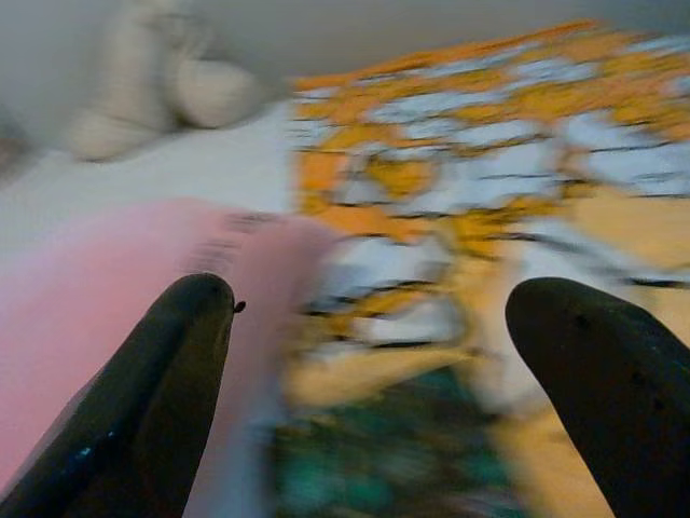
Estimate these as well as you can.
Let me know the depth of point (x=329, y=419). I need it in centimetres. 26.9 cm
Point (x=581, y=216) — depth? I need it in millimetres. 413 mm
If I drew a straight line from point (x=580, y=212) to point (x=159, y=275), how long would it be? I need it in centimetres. 37.7 cm
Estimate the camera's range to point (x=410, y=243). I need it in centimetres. 41.7 cm
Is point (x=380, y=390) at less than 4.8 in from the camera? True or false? False
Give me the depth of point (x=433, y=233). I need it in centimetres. 42.2 cm
